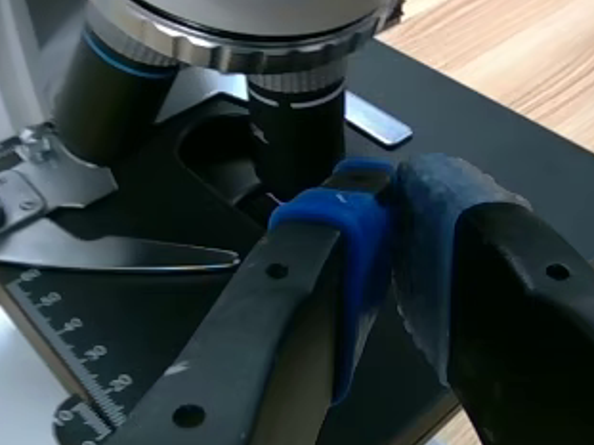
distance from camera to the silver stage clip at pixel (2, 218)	7.3 inches
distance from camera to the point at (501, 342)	3.8 inches
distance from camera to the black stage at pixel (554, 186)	7.5 inches
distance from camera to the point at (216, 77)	8.9 inches
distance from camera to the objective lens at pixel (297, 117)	6.3 inches
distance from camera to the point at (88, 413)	5.9 inches
